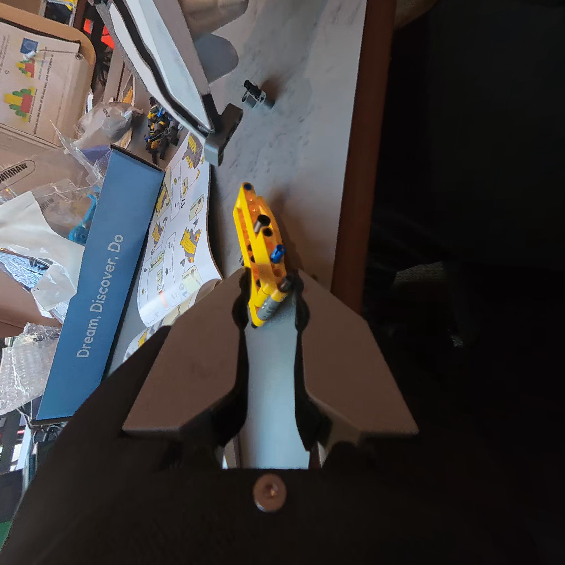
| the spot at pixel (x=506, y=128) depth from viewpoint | 18.6 cm |
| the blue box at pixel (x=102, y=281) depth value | 30.5 cm |
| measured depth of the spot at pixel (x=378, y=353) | 8.4 cm |
